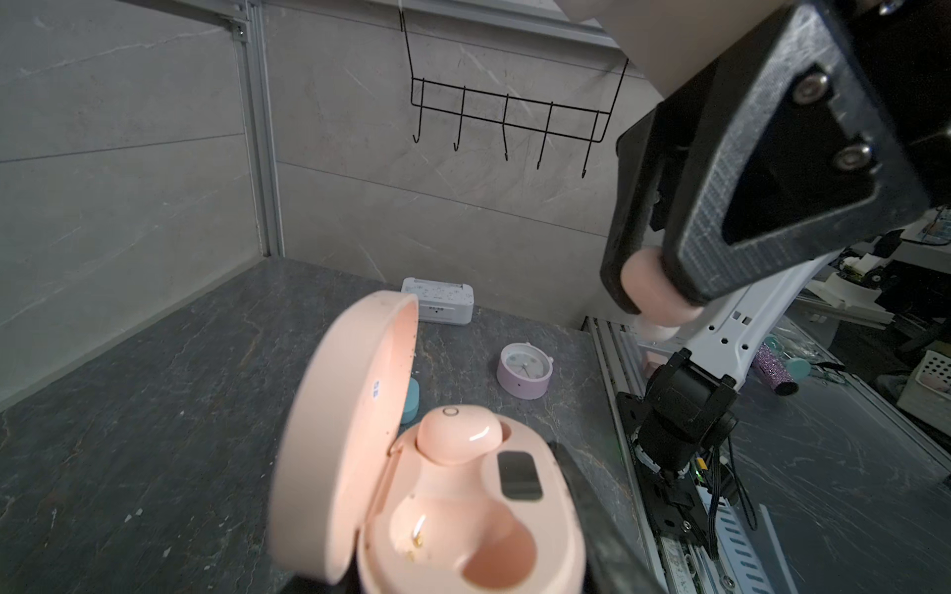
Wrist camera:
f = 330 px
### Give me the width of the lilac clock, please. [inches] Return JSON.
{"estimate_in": 3.3}

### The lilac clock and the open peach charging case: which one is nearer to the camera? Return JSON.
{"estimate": "open peach charging case"}

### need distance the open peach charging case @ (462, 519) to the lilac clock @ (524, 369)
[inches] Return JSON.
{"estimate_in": 18.8}

